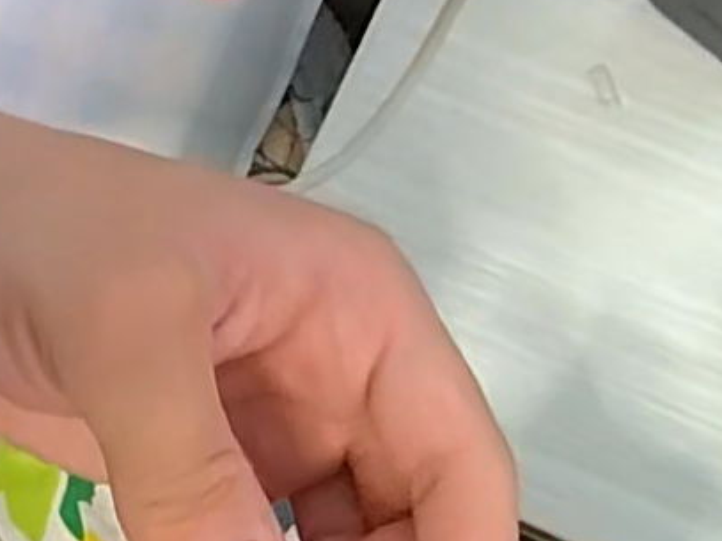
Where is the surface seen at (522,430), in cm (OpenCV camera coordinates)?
(4.9, 4.9, 34.0)

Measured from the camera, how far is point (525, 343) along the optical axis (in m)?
0.348

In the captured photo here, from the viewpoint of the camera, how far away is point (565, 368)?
0.347m

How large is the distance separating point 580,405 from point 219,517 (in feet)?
0.649

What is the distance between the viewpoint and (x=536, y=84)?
36.7 cm

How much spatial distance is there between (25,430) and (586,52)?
0.236m

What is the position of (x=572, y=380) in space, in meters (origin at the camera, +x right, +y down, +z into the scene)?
(0.066, 0.034, 0.346)

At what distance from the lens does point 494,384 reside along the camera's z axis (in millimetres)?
343

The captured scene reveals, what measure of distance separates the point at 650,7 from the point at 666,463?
0.503ft

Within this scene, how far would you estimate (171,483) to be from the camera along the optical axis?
6.48 inches

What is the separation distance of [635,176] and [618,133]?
0.016 metres

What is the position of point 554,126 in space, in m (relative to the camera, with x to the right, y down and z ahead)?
(0.065, -0.049, 0.365)

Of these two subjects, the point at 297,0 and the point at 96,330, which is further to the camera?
the point at 297,0

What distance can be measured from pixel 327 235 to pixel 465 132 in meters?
0.182

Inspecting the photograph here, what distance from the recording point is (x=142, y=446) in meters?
0.162

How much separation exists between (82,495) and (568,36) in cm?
23.0

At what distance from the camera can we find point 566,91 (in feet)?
1.204

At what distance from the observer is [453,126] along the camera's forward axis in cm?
36.2

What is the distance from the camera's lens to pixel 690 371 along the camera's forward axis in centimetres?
34.9
